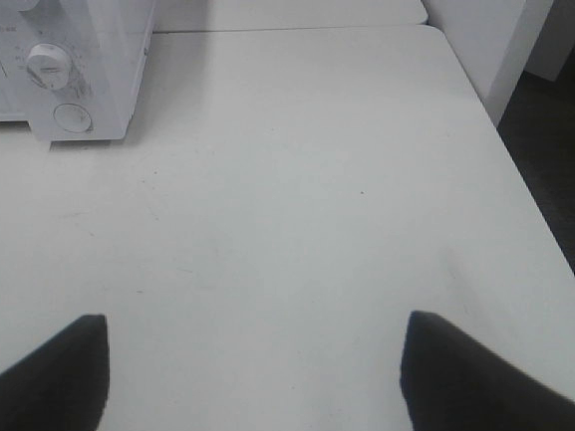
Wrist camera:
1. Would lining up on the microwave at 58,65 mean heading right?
No
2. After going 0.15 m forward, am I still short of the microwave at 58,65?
Yes
